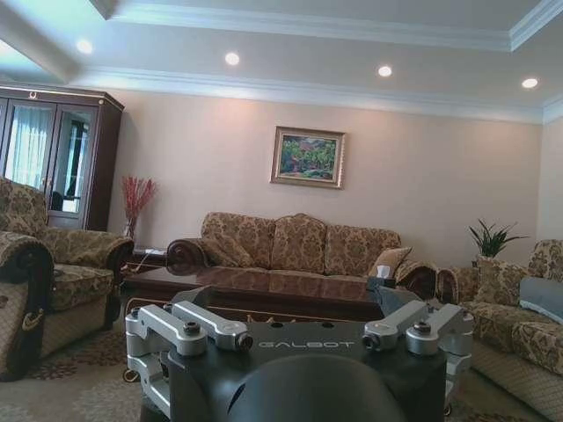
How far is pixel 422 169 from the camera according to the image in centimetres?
381.5

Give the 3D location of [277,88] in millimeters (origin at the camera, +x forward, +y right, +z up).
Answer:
(3939, 4, 1444)

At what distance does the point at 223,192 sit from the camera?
3.88 metres

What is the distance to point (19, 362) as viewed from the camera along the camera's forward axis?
157.9 cm

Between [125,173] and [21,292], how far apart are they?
100.79 inches

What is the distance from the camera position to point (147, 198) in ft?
12.53

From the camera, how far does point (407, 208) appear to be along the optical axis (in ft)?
12.40

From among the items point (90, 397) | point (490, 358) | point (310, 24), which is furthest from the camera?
point (310, 24)

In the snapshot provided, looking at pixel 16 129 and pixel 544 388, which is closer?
pixel 544 388

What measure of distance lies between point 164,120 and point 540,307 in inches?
150.94

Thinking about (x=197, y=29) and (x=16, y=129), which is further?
(x=16, y=129)

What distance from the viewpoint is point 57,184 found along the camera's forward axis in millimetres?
3592

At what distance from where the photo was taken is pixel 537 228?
3.74 metres

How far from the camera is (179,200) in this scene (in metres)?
3.89

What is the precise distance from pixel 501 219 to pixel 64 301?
4.09 m

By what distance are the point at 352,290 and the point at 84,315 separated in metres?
1.62

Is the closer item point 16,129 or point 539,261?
point 539,261

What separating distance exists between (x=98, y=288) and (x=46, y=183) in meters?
2.12

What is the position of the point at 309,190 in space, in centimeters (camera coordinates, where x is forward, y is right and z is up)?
(385.2, 35.7, 26.5)

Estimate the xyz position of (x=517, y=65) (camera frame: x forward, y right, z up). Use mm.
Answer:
(3095, 2188, 1354)

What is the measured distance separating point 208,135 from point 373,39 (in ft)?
6.55

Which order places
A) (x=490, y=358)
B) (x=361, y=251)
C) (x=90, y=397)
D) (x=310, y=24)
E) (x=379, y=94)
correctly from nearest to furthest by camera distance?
1. (x=90, y=397)
2. (x=490, y=358)
3. (x=310, y=24)
4. (x=361, y=251)
5. (x=379, y=94)

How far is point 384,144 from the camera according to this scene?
385.5 centimetres
